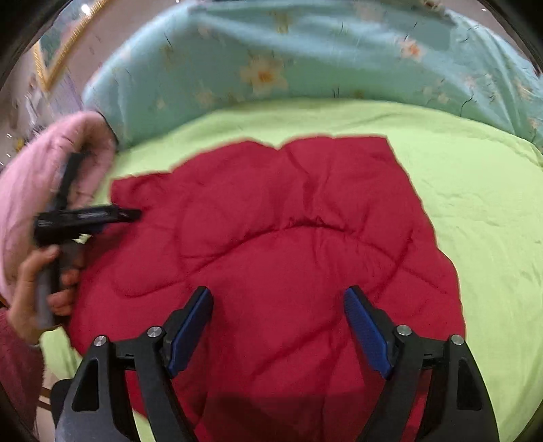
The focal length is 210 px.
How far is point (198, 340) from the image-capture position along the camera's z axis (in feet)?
0.275

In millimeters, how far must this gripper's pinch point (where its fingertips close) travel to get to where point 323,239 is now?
44

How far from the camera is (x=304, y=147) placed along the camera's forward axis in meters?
0.182

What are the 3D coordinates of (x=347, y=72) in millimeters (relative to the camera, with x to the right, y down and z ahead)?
(142, -315, 305)

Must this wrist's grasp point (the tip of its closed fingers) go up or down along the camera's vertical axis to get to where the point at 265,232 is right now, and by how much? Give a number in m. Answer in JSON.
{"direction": "up", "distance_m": 0.037}

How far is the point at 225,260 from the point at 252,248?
0.019 metres

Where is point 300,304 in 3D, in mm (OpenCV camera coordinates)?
(13, 37, 104)

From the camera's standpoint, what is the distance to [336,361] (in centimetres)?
8.5

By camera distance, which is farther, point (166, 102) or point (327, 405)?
point (166, 102)

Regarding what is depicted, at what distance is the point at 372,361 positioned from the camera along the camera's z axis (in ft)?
0.212

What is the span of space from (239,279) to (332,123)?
1.201ft

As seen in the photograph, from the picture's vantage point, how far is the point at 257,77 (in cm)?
35.1

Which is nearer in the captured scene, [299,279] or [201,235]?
[299,279]

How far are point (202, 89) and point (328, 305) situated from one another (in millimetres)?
509

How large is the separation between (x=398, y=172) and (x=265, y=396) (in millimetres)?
199

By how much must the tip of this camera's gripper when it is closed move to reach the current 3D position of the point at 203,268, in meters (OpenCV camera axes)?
(-0.048, -0.013, 0.003)

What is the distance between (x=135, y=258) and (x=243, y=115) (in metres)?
0.388

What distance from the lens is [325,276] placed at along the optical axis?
0.368 ft

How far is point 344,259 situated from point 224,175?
0.437 ft

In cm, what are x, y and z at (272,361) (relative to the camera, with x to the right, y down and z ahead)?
(-0.2, 6.3, 8.9)

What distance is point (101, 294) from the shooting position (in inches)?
5.40

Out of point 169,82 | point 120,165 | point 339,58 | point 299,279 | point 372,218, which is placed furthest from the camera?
point 120,165

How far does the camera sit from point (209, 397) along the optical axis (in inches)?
3.20

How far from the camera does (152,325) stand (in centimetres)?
10.9

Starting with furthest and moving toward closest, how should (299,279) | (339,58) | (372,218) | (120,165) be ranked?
(120,165) → (339,58) → (372,218) → (299,279)

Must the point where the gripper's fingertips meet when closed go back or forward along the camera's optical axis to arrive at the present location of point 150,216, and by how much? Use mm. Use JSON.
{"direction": "forward", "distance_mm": 60}

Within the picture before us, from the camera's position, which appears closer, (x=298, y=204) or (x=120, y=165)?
(x=298, y=204)
